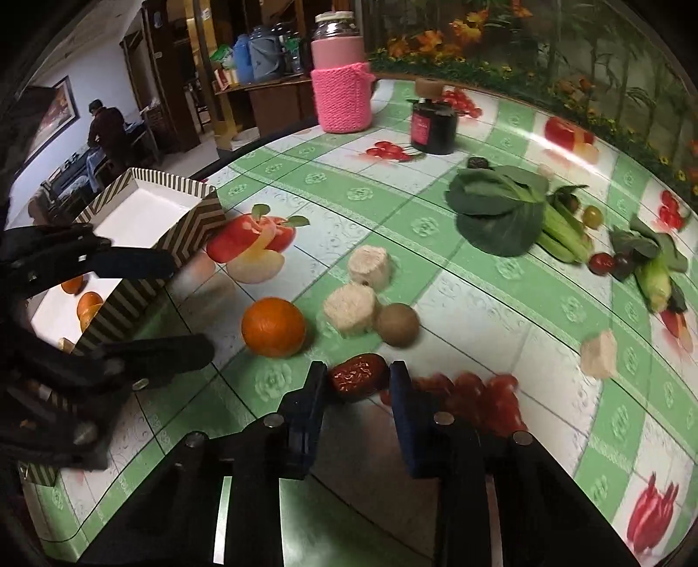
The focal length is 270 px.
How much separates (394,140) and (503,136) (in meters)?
0.17

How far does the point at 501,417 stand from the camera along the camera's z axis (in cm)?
11.0

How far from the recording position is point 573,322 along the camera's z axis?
137 mm

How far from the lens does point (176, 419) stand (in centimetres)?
11.6

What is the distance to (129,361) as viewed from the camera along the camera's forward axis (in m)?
0.07

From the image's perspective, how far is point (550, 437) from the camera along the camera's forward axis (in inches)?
3.91

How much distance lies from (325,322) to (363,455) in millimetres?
74

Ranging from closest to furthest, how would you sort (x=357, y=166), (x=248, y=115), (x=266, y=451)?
(x=266, y=451), (x=357, y=166), (x=248, y=115)

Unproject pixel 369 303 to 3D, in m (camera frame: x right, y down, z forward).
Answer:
(0.006, 0.002, 0.132)

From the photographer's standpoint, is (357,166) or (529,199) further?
(357,166)

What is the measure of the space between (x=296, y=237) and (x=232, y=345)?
0.09 meters

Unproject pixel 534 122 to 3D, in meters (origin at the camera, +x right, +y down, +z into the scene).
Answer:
(0.255, -0.254, 0.256)

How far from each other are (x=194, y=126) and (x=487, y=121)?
12.673ft

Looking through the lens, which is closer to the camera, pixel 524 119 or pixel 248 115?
pixel 524 119

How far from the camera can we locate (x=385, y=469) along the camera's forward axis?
0.338 ft

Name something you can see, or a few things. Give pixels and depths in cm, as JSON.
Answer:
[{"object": "wrinkled red date", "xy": [357, 380], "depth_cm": 11.4}, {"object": "striped box", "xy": [174, 185], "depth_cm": 21.1}, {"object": "brown kiwi", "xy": [398, 325], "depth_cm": 12.4}, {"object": "orange", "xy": [273, 327], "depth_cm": 11.8}]

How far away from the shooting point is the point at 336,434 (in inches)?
4.50

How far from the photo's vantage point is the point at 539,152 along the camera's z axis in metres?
0.27
